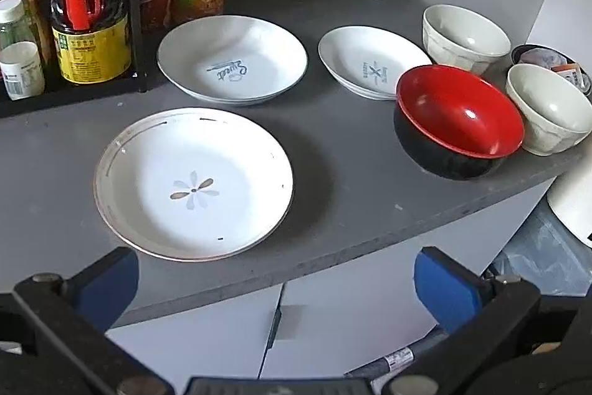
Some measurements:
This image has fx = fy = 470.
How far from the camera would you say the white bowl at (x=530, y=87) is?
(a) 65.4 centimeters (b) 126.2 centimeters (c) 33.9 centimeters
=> a
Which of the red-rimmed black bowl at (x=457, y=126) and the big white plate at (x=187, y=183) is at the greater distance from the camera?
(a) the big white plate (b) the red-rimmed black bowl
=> b
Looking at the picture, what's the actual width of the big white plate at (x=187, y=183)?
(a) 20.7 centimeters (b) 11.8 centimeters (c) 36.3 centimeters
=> a
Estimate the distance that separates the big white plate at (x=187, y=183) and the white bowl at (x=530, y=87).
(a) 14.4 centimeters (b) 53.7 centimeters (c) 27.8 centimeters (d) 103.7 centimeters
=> b
